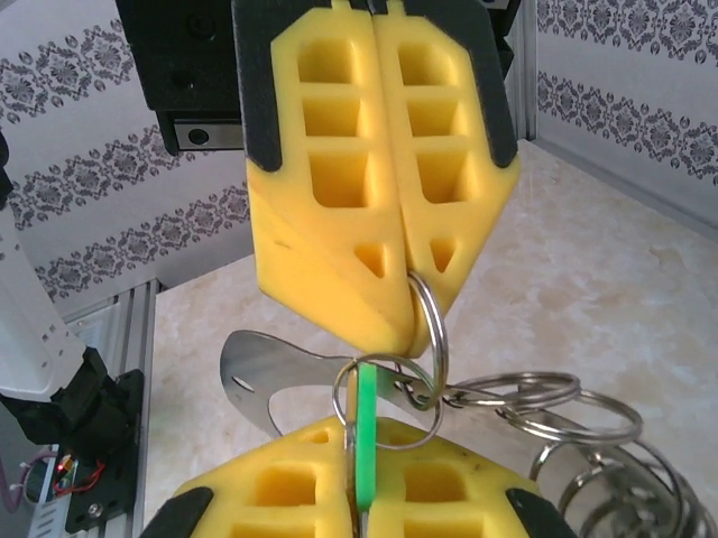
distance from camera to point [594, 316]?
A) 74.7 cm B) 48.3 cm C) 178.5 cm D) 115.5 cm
B)
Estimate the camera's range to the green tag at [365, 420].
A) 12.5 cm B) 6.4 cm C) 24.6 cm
B)
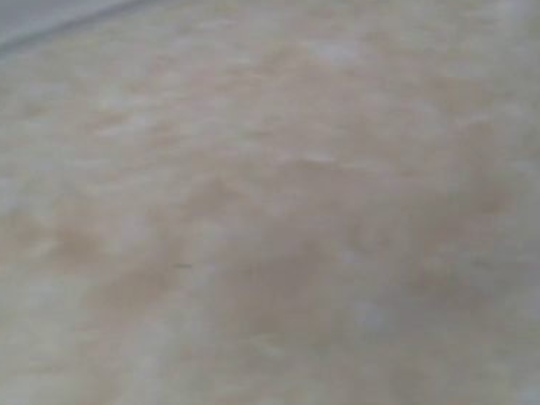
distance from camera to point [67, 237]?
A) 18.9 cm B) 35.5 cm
B)
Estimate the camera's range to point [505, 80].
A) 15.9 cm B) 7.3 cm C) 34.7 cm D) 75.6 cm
C)
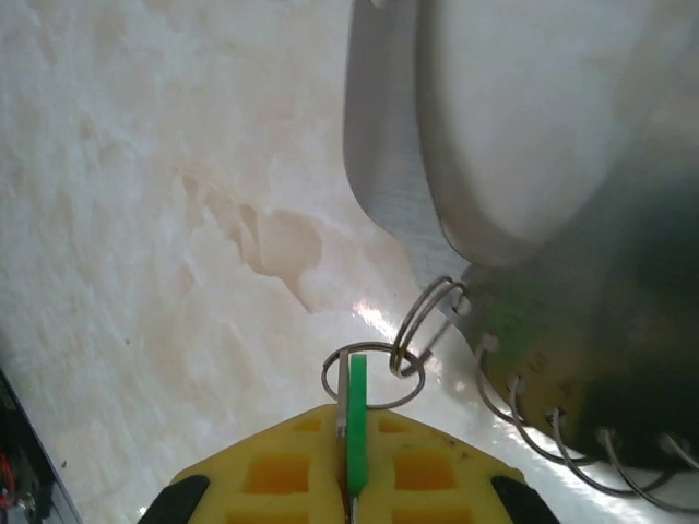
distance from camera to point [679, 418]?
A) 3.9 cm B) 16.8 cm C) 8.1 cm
C)
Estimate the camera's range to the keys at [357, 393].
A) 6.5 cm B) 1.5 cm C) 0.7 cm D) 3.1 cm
A)
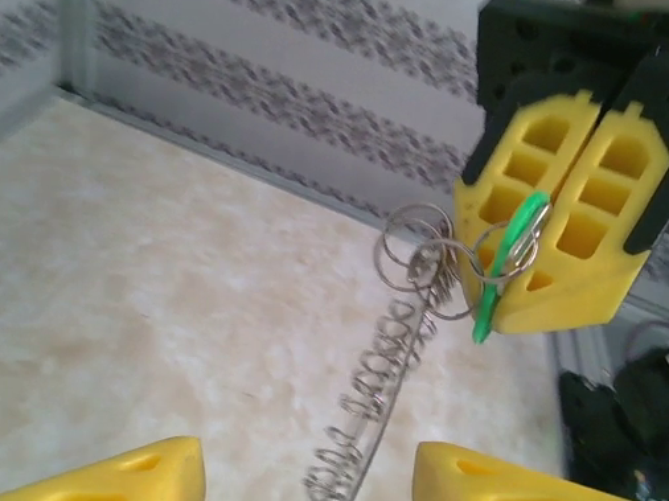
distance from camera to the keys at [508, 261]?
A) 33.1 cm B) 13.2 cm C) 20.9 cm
B)
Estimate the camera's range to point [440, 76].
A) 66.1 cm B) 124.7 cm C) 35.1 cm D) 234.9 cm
A)
